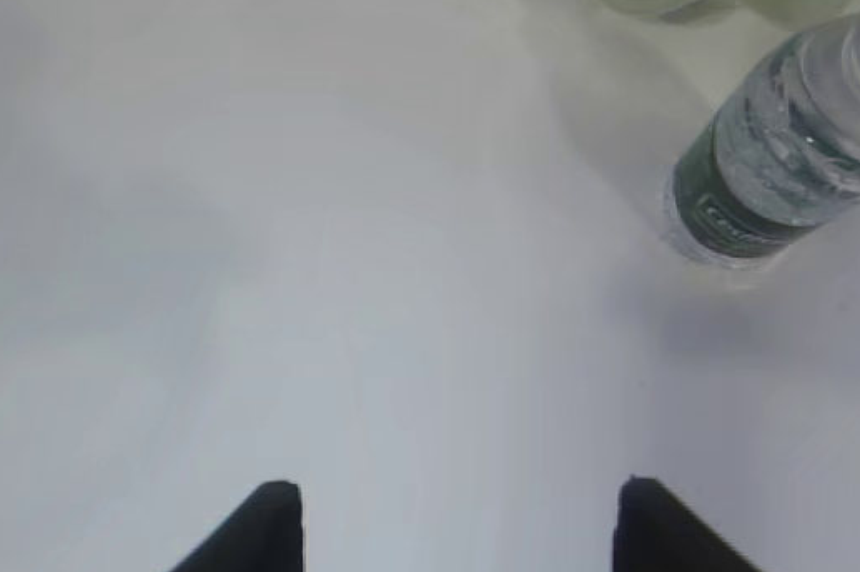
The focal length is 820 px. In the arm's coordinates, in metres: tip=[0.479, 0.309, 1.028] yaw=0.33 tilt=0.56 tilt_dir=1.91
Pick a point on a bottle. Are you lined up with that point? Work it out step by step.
Bottle: at (825, 122)
Spot straight below the gripper: (448, 498)
Error right in the picture ≈ 0.112 m
Error up in the picture ≈ 0.117 m
Picture right, in the arm's axes = (cos(yaw), sin(yaw)) = (cos(0.33), sin(0.33)) = (0.946, 0.324)
Picture up, in the arm's axes = (-sin(yaw), cos(yaw)) = (-0.324, 0.946)
Move = error right × picture right + error up × picture up = 0.112 × (0.946, 0.324) + 0.117 × (-0.324, 0.946) = (0.068, 0.147) m
Goal = tip + move = (0.479, 0.309) + (0.068, 0.147) = (0.547, 0.456) m
Distance to move = √(0.068² + 0.147²) = 0.162 m
Lined up (within 0.02 m)? 0.162 ≥ 0.02, so no
